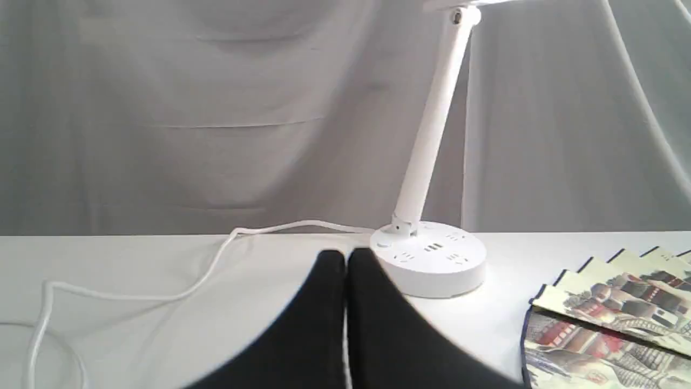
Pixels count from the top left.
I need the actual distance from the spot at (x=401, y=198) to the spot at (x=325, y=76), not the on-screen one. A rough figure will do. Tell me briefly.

Close to 0.89 m.

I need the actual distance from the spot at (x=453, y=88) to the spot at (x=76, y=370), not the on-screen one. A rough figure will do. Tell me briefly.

Close to 0.47 m.

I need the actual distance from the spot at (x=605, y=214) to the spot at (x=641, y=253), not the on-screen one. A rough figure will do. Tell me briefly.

Close to 0.97 m.

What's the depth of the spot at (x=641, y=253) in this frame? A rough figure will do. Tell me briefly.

Roughly 0.65 m from the viewpoint.

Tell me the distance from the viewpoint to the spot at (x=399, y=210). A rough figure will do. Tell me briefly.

That's 0.62 m.

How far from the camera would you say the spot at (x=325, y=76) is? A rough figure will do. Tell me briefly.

Looks like 1.44 m.

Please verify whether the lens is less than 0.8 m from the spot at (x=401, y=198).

yes

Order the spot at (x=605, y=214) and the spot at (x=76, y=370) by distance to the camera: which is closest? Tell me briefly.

Pretty sure it's the spot at (x=76, y=370).

